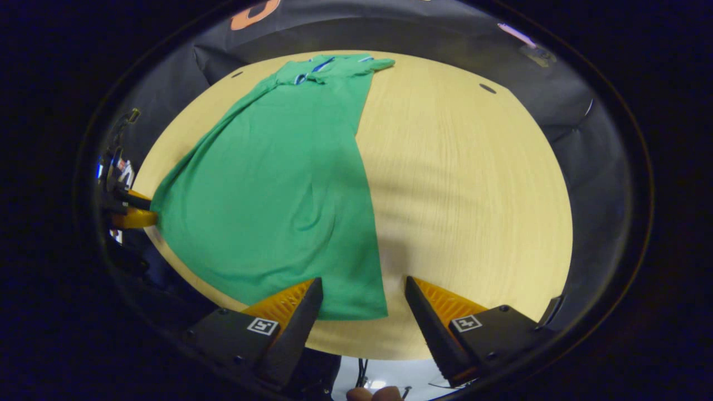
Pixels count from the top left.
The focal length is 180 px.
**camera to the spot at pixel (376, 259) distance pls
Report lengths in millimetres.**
~135 millimetres.

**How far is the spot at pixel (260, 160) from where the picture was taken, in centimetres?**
~17.3 centimetres.

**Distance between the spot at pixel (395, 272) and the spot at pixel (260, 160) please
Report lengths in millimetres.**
~186 millimetres.

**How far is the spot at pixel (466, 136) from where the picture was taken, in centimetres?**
~18.9 centimetres.

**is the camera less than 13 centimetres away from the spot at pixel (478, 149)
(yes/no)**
No.

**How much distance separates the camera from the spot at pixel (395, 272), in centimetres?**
~13.2 centimetres.

